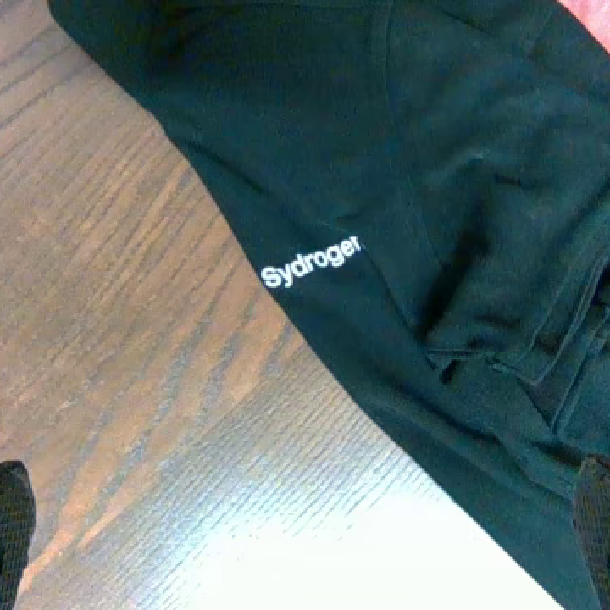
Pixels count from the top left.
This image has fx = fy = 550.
Input: How far forward of the tool tip is the black fabric garment @ column 456, row 180, along the tool axis? In meters, please. A rough figure will do. Reply in plain English.
Output: To be level with the black fabric garment @ column 456, row 180, the gripper must still advance 0.23 m.
Input: Horizontal and vertical move so the jaws point at the black fabric garment @ column 456, row 180? In meters, please. A rough figure will do. Reply in plain English.
Output: The lateral and vertical move bringing the gripper in line with the black fabric garment @ column 456, row 180 is 0.08 m right and 0.01 m up.
